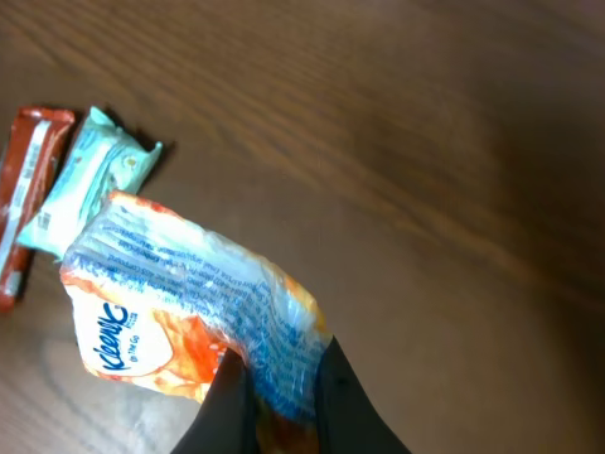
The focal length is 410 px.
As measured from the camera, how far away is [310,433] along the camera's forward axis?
0.078m

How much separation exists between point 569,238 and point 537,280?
4.4 centimetres

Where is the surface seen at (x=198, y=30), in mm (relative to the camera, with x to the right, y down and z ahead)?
(-93, -176, 358)

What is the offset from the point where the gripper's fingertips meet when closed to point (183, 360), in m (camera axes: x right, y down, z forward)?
(-0.019, -0.005, -0.007)

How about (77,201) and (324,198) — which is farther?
(324,198)

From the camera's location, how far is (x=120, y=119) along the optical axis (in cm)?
34.5

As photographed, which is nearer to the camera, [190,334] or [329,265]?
[190,334]

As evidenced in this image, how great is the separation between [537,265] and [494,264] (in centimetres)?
3.4

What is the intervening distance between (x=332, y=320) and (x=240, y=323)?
263 millimetres

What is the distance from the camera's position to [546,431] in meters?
0.325

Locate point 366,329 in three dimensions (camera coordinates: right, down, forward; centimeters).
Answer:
(5.0, 8.2, 33.1)

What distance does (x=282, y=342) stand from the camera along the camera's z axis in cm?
7.9

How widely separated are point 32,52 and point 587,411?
553 millimetres

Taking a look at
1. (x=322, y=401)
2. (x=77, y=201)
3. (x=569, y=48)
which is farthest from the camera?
(x=569, y=48)

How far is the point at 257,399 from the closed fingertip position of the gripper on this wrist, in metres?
0.021

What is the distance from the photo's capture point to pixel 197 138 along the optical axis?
34.6cm

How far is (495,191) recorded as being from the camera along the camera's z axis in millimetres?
349

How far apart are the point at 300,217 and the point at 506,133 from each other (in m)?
0.187

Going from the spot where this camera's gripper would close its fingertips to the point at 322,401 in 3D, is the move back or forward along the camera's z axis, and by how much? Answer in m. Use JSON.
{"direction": "back", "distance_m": 0.028}

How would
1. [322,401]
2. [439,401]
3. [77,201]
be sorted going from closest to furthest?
[322,401], [77,201], [439,401]

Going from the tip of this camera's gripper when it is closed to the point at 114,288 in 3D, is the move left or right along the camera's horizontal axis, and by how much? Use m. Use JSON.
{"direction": "left", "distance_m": 0.030}

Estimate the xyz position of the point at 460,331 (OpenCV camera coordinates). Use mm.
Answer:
(125, 82, 333)

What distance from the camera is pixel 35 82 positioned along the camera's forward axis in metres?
0.347

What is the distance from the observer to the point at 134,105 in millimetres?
347

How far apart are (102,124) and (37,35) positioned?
0.116 metres

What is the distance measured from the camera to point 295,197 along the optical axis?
0.343m

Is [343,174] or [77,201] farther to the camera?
[343,174]
